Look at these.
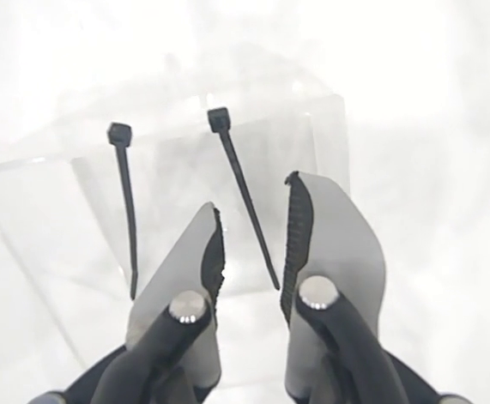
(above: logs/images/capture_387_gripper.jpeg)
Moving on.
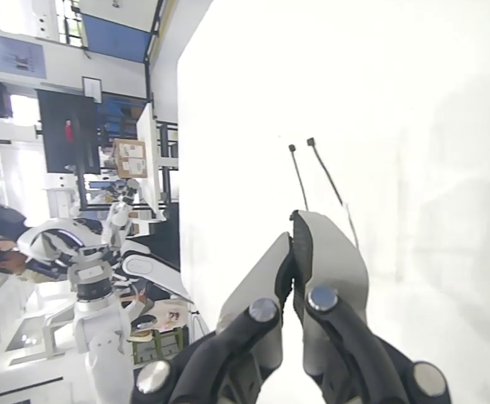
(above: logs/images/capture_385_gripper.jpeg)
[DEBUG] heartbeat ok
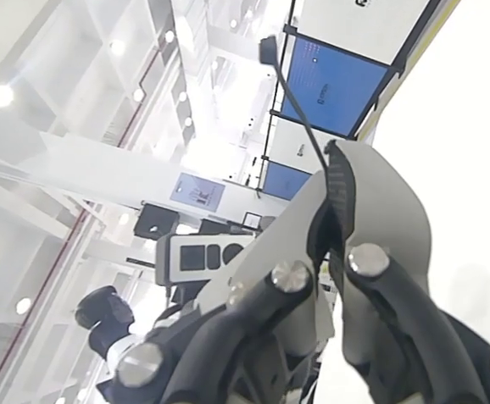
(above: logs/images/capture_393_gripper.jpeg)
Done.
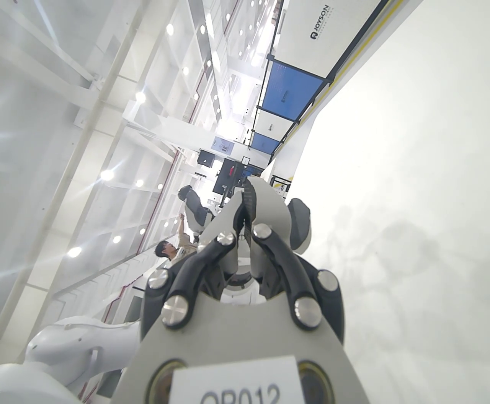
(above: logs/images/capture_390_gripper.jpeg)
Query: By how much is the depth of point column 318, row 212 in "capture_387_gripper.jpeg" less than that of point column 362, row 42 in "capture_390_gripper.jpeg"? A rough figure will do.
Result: 171cm
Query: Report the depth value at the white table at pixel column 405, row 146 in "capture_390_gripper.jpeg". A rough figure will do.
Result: 22cm
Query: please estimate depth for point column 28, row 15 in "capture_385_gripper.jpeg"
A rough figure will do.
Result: 458cm
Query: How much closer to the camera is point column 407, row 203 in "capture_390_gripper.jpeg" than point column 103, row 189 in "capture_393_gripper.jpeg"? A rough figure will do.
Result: 395cm
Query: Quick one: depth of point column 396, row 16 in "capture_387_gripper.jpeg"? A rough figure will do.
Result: 11cm
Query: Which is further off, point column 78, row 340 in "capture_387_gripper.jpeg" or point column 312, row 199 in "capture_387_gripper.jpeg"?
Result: point column 78, row 340 in "capture_387_gripper.jpeg"
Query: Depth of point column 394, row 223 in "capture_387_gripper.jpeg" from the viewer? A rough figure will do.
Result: 14cm
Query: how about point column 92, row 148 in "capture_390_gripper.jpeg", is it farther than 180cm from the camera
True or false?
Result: true
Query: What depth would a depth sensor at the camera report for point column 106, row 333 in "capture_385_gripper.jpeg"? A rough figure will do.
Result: 69cm
